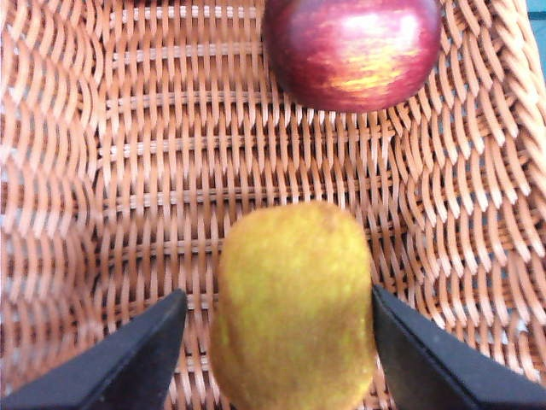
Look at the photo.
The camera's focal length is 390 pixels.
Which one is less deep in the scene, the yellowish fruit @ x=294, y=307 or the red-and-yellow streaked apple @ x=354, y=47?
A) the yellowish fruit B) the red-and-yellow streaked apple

A

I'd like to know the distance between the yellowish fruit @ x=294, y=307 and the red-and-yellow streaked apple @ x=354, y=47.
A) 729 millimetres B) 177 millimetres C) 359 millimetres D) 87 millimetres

D

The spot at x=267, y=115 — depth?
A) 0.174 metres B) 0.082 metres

A

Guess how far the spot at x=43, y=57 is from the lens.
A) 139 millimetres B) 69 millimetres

A

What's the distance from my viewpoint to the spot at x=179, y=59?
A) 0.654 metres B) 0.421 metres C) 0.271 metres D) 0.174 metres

D

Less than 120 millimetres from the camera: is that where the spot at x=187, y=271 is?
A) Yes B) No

B

